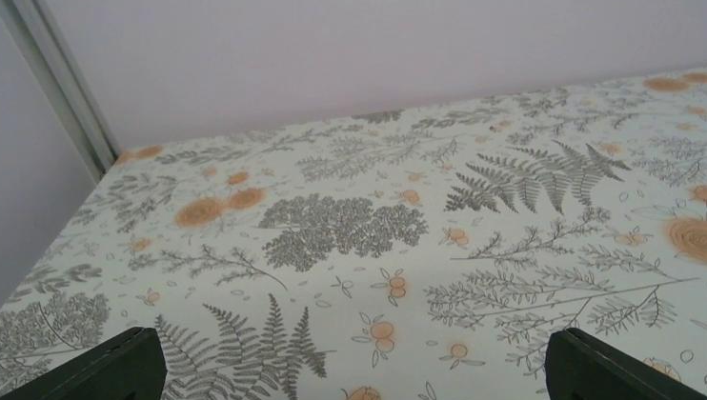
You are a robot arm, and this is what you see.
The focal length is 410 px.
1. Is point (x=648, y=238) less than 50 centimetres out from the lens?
yes
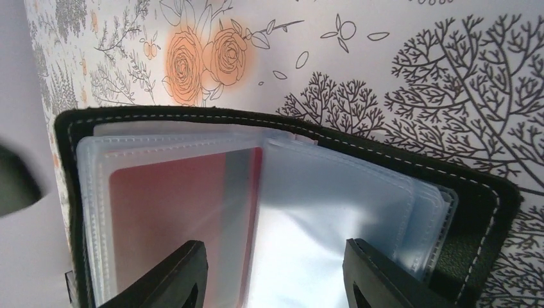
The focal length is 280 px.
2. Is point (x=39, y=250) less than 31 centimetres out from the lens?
no
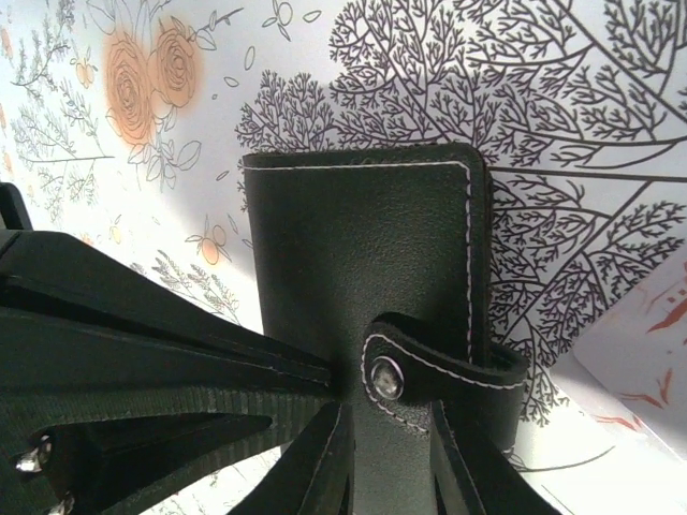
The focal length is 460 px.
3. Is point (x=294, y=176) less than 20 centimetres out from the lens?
yes
